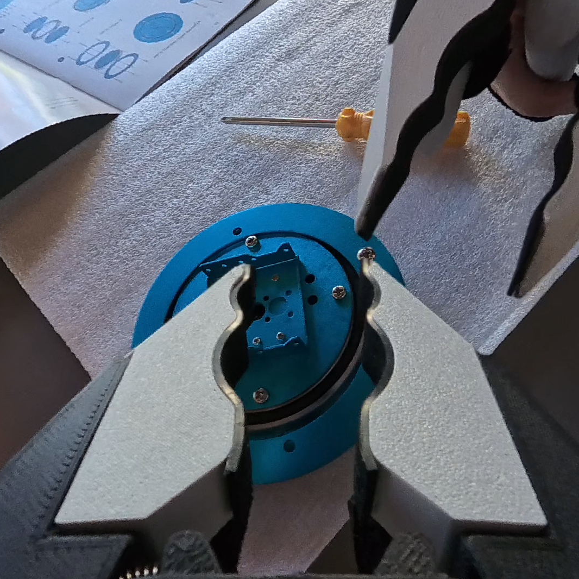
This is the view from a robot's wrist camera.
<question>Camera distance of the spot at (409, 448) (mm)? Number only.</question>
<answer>72</answer>
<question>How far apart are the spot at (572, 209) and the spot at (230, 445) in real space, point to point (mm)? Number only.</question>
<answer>114</answer>
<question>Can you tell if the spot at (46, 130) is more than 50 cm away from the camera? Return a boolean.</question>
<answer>False</answer>
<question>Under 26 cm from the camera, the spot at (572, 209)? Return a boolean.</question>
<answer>True</answer>
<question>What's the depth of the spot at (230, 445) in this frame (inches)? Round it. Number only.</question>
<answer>3</answer>
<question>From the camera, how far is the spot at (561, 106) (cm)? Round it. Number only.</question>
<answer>19</answer>
